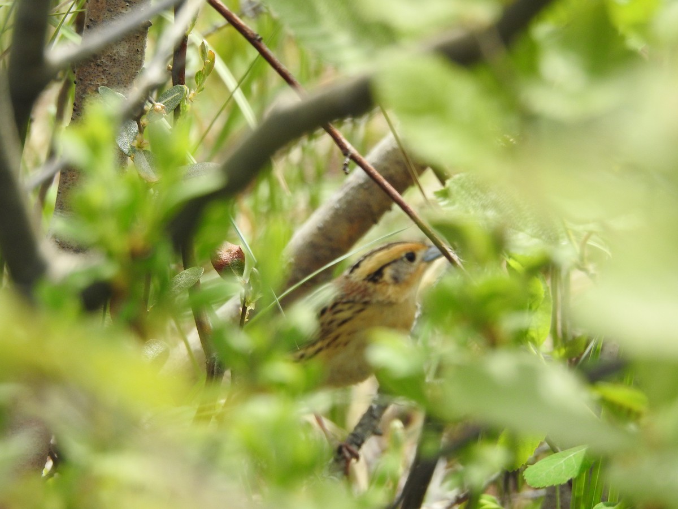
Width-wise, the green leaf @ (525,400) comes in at 0.02 meters.
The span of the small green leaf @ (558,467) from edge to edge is 0.01 meters.
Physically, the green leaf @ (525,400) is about 0.05 meters in length.
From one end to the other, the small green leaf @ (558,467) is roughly 0.02 meters.
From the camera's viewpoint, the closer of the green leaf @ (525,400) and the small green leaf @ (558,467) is the green leaf.
